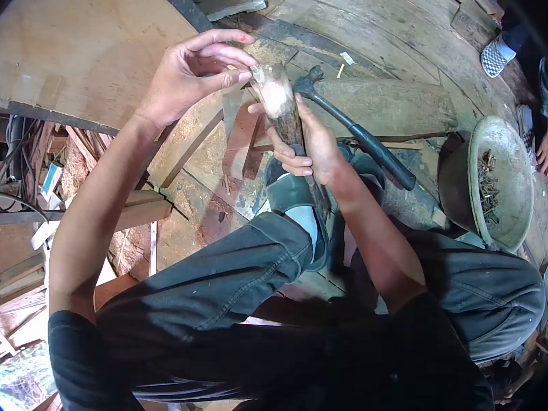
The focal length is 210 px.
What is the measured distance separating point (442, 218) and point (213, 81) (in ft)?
1.887

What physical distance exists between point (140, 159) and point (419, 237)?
17.81 inches

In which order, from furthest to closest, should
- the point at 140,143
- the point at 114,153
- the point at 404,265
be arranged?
the point at 404,265
the point at 140,143
the point at 114,153

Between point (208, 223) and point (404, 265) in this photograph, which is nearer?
point (404, 265)

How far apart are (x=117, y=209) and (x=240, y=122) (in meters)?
0.303

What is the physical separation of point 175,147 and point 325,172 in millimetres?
423

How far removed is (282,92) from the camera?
0.221m

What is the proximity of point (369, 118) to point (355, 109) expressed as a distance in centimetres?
3.5

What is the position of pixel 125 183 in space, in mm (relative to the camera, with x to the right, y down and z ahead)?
(-161, -25, 188)

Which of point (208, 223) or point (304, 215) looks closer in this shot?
point (304, 215)

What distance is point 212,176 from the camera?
0.539 m

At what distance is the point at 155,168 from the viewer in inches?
20.88

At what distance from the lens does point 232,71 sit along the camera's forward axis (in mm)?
190

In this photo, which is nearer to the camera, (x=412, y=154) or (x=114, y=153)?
(x=114, y=153)

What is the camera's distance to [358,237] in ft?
0.948

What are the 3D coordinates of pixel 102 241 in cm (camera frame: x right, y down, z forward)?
(-19.1, 3.9, 17.6)

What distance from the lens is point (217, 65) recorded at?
0.716 ft

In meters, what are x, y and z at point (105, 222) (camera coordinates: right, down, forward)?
(-0.180, 0.018, 0.173)

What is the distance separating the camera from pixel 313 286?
20.16 inches

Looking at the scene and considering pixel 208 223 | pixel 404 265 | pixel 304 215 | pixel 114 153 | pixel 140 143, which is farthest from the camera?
pixel 208 223

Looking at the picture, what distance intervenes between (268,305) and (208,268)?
313 millimetres

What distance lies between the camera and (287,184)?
1.431 feet

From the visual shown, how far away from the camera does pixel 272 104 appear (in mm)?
232
